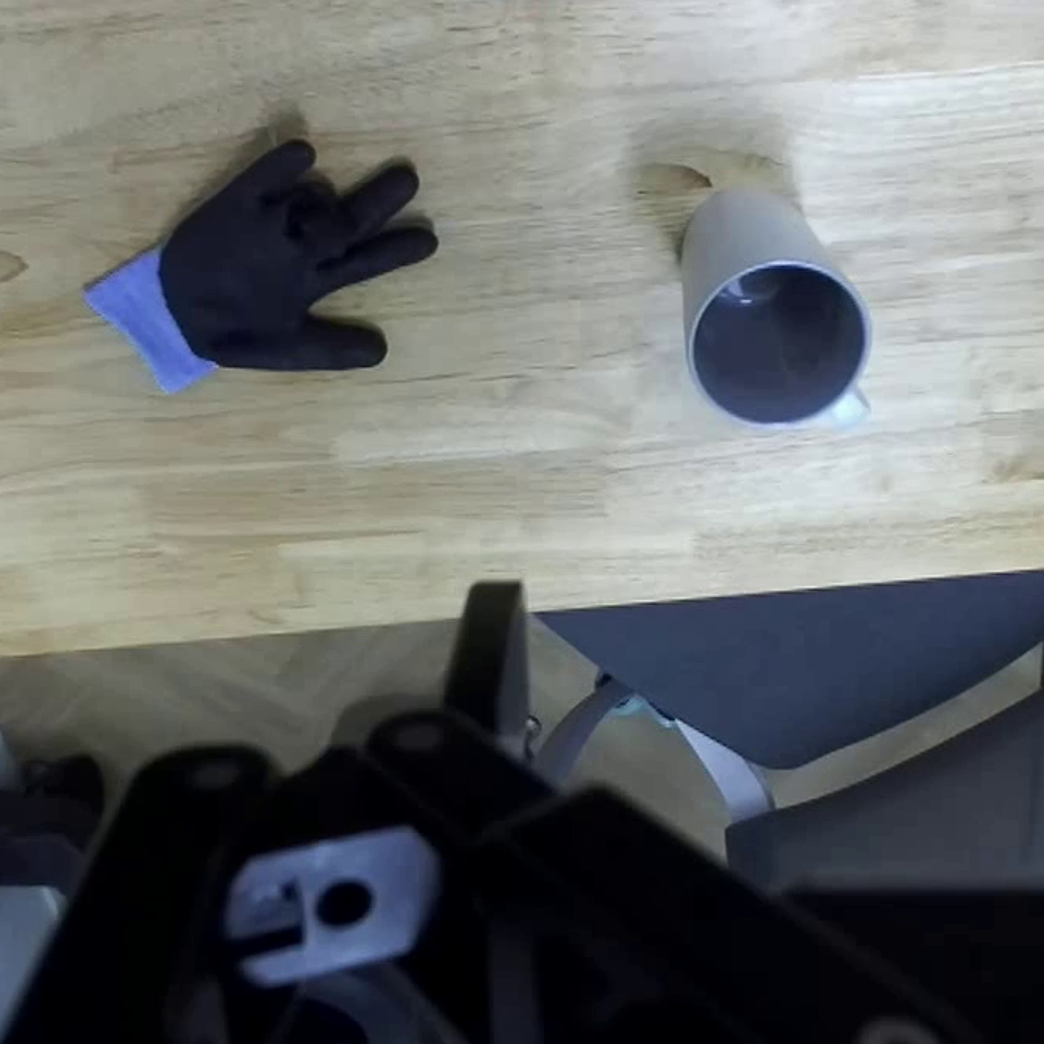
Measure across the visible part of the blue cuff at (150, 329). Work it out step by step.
Real size ≈ 7.4 cm
Opposite edges: (119, 267), (181, 390)
Size in pixels = √((181 − 119)² + (390 − 267)²) = 138 px
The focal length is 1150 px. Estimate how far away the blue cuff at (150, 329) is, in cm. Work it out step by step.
Distance = focal length × real size ÷ size in pixels = 1150 × 7.4 ÷ 138 = 61.7 cm
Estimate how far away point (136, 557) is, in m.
0.723
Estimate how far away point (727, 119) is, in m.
0.592
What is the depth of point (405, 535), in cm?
72.2
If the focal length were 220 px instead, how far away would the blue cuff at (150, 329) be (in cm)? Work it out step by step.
Distance = focal length × real size ÷ size in pixels = 220 × 7.4 ÷ 138 = 11.8 cm
